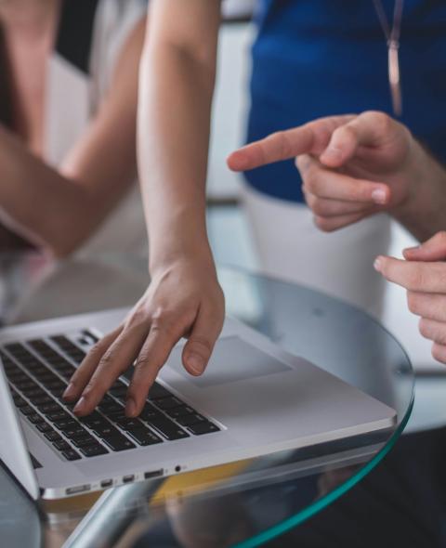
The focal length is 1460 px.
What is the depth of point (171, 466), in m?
0.83
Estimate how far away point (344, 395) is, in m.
0.91
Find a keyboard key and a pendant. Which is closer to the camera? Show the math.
Keyboard key: pixel (168, 428), depth: about 86.7 cm
Pendant: pixel (395, 77), depth: about 131.0 cm
Depths: 86.7 < 131.0
Closer to the camera: keyboard key
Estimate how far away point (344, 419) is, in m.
0.88
